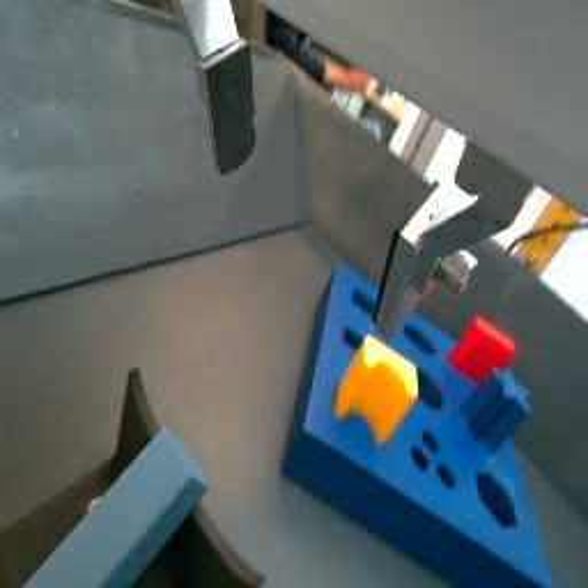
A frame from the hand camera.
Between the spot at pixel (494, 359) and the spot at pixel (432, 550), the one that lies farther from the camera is the spot at pixel (494, 359).
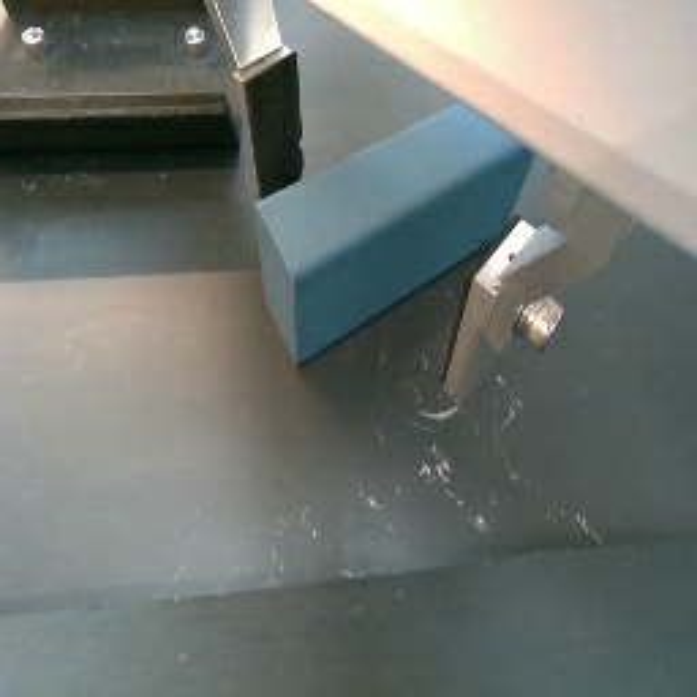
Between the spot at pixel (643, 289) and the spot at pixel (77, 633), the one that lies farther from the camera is the spot at pixel (643, 289).
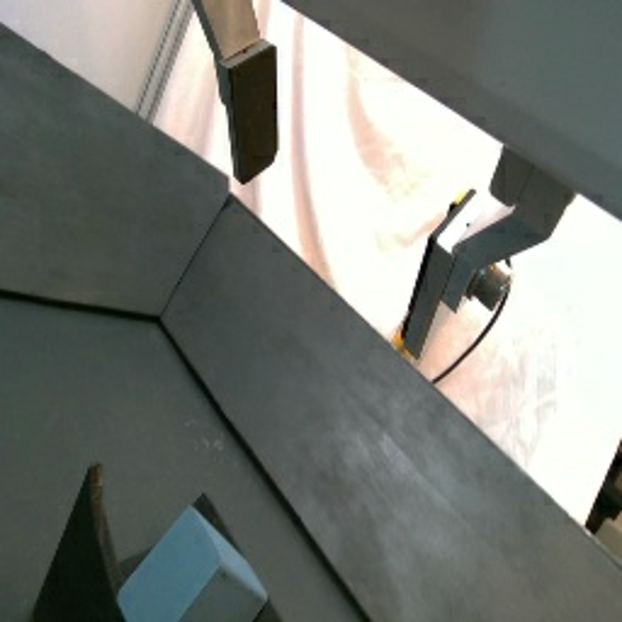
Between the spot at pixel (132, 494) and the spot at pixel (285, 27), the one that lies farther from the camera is the spot at pixel (285, 27).
